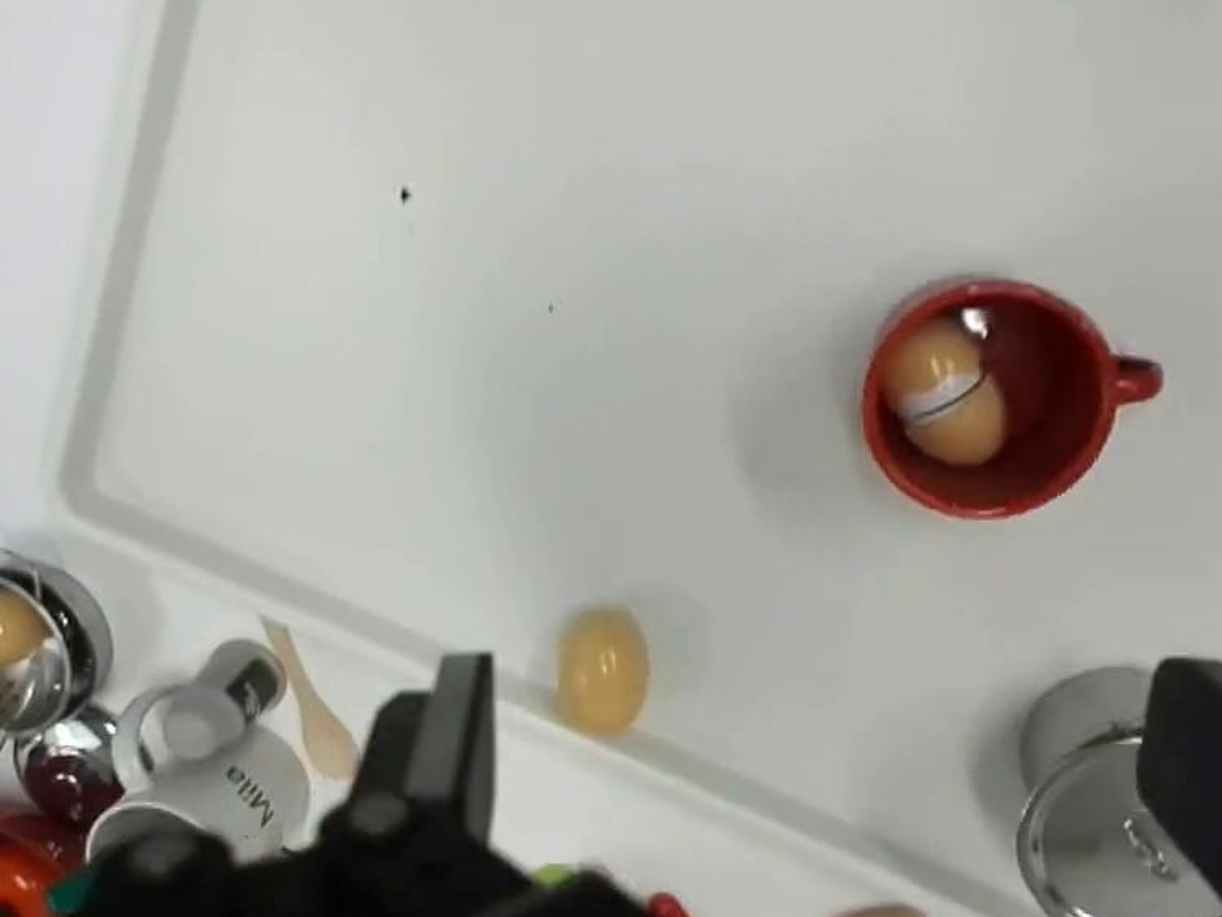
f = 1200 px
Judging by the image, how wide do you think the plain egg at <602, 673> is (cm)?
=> 4.6
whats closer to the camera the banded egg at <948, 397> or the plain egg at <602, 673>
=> banded egg
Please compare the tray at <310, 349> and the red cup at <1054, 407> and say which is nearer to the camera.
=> red cup
